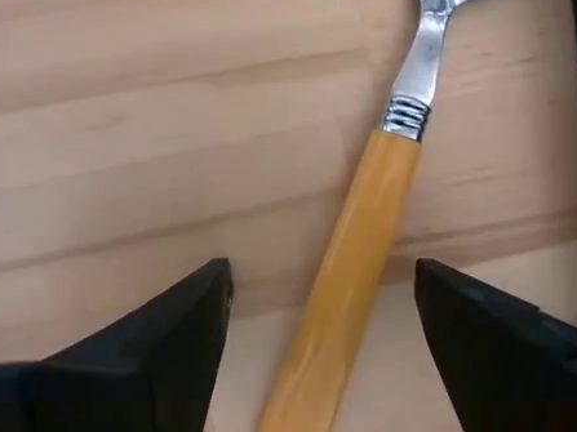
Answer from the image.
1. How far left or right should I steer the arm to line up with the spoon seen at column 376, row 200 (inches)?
Right 0.4 in
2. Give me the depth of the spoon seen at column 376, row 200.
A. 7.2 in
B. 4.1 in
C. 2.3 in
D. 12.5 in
B.
